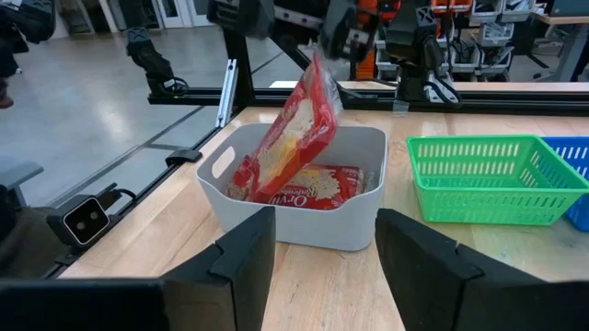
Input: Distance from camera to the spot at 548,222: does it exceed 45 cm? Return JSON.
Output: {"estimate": false}
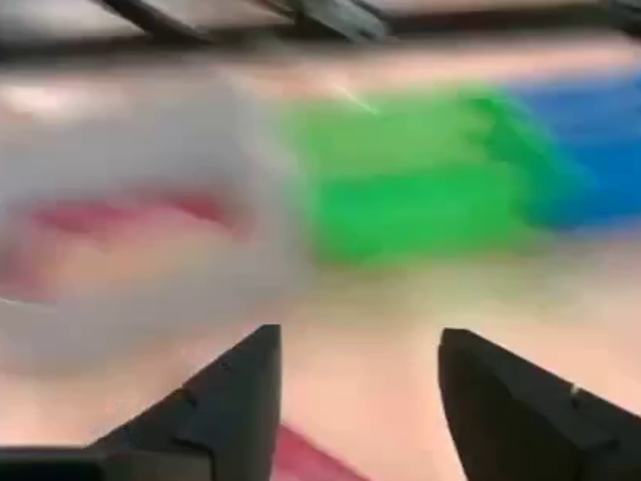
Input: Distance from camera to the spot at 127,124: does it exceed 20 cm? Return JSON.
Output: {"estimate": true}
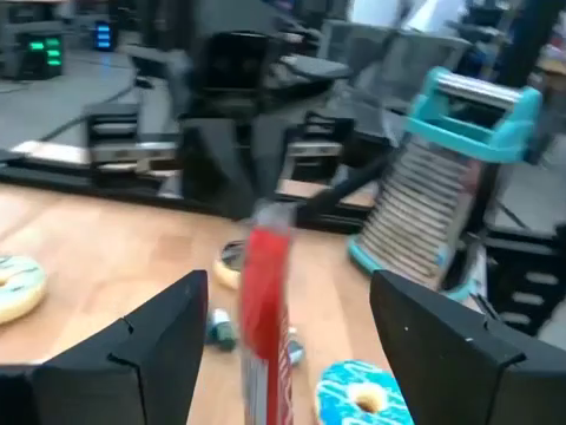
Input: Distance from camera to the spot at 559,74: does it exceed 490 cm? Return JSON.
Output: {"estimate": false}
